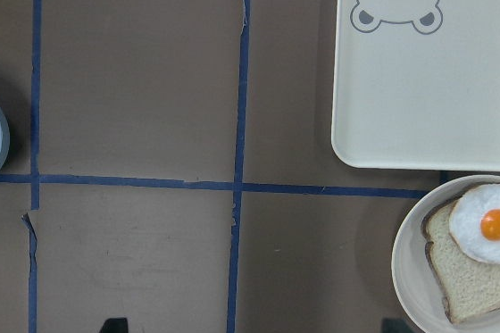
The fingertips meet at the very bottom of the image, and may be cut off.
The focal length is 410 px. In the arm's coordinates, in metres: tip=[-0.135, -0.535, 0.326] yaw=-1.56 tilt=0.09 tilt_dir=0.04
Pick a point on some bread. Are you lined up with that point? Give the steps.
Bread: at (470, 283)
Spot straight below the gripper: (233, 222)
Gap right in the image ≈ 0.270 m
Gap up in the image ≈ -0.074 m
Image right, in the arm's axes = (cos(yaw), sin(yaw)) = (cos(-1.56), sin(-1.56)) = (0.011, -1.000)
Image up, in the arm's axes = (-sin(yaw), cos(yaw)) = (1.000, 0.011)
Move = gap right * image right + gap up * image up = 0.270 * (0.011, -1.000) + (-0.074) * (1.000, 0.011) = (-0.071, -0.271) m
New position = tip + move = (-0.135, -0.535) + (-0.071, -0.271) = (-0.206, -0.806) m
Length of the move = sqrt((-0.071)^2 + (-0.271)^2) = 0.280 m
Lined up (within 0.02 m)? 0.280 >= 0.02, so no
